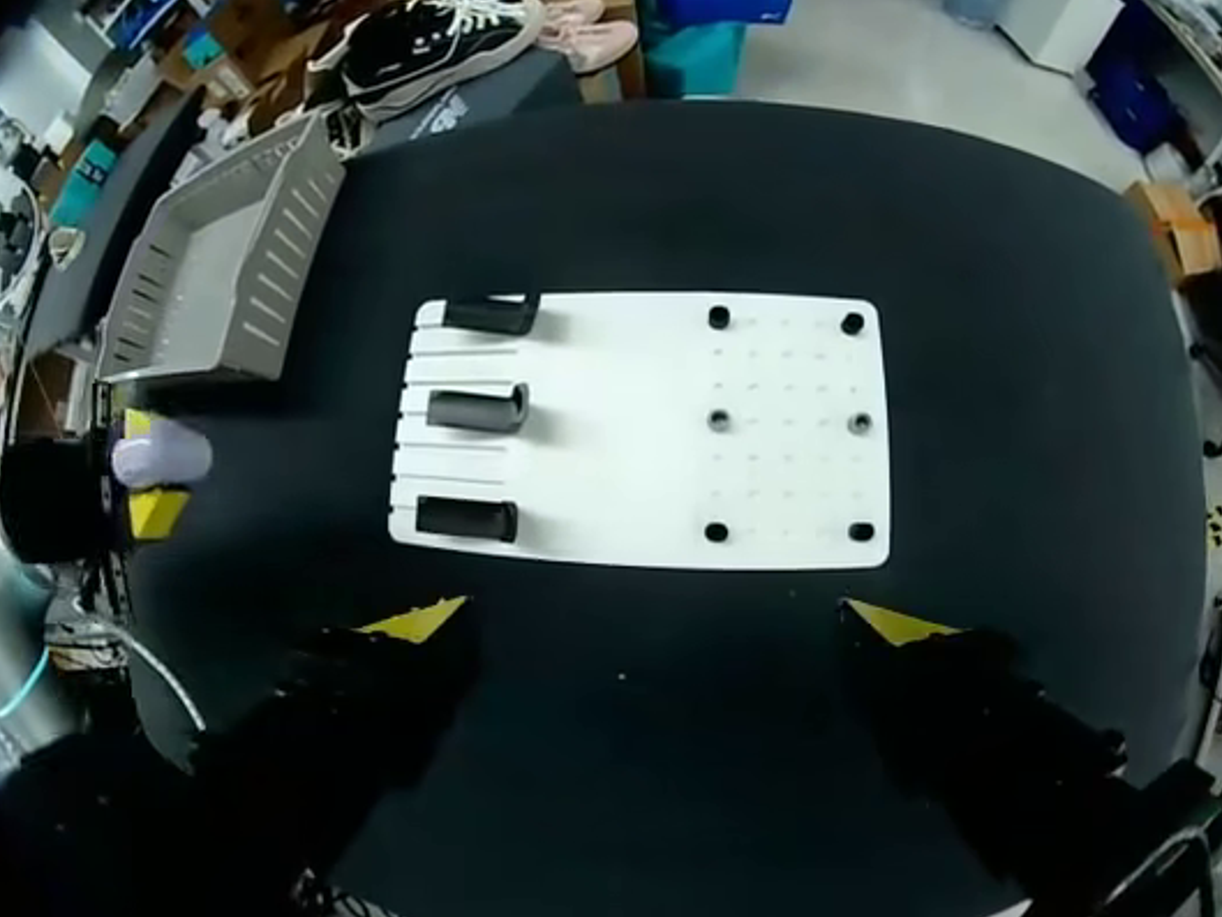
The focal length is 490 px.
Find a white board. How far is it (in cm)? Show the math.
Pixel: (615, 472)
Edge pixels: (639, 294), (639, 564)
Span in pixels = 564 − 294 = 270 px
Actual span ≈ 15.7 cm
Depth = focal length × actual span ÷ span in pixels = 490 × 15.7 ÷ 270 = 28.5 cm
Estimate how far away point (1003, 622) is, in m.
0.23
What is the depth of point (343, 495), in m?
0.28
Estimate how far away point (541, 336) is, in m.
0.29
